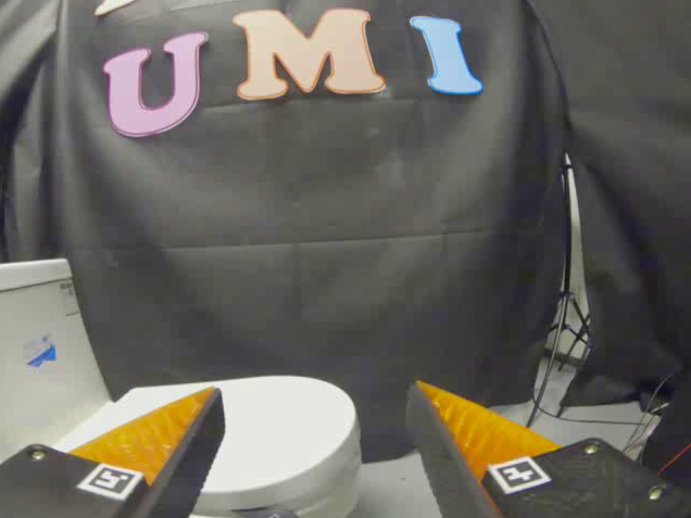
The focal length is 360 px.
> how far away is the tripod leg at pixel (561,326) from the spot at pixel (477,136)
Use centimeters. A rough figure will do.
70 cm
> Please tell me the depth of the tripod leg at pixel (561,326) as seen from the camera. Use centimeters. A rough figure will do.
96 cm
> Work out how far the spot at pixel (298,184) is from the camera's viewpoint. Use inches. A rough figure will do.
31 in
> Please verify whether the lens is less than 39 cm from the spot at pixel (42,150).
no
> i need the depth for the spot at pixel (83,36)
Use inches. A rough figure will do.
26 in
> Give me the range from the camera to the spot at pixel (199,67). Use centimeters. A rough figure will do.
73 cm
